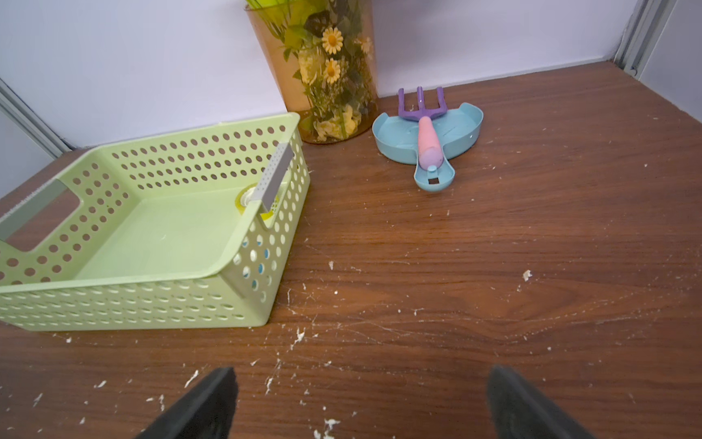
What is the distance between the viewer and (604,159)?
0.982 ft

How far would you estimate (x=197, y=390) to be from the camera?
0.07 m

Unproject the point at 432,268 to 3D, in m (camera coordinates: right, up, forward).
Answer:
(0.073, -0.041, 0.244)

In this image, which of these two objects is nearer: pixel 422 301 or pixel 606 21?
pixel 422 301

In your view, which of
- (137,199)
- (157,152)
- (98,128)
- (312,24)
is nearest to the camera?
(312,24)

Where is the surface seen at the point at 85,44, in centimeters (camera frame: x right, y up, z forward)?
(-50.0, 30.7, 52.2)

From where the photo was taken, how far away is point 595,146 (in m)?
0.32

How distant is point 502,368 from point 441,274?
15.3 centimetres

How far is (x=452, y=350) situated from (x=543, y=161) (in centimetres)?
24.2

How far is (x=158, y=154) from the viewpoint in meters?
0.36

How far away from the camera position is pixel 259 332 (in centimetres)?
23.3

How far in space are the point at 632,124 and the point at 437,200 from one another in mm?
258

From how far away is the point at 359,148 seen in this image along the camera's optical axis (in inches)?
16.14

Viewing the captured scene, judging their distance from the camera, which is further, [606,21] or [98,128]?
[98,128]

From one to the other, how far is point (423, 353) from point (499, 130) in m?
0.31

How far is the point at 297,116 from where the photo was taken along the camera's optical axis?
313 millimetres

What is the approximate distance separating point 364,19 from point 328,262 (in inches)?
11.57

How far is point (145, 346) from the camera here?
248 mm

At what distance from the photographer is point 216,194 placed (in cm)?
39.0

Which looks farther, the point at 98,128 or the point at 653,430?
the point at 98,128

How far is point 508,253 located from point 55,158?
39.72 inches

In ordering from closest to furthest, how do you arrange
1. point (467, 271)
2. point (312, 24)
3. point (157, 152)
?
point (467, 271) → point (312, 24) → point (157, 152)

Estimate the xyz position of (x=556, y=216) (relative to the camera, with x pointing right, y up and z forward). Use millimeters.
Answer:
(193, 2, 258)
